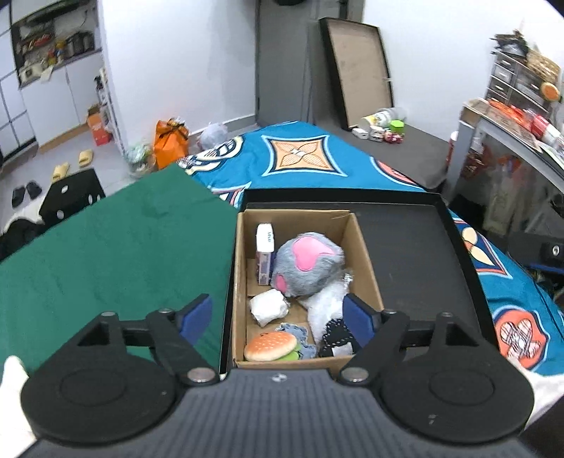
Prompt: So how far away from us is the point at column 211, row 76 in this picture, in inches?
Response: 50.6 in.

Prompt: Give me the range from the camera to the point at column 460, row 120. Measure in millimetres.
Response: 403 mm.

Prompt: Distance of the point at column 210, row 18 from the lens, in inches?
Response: 40.4 in.

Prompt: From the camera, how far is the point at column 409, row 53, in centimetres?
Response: 72.7 cm.

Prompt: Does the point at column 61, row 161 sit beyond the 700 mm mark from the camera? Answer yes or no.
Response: Yes.

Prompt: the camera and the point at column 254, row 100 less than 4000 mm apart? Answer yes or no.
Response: Yes.

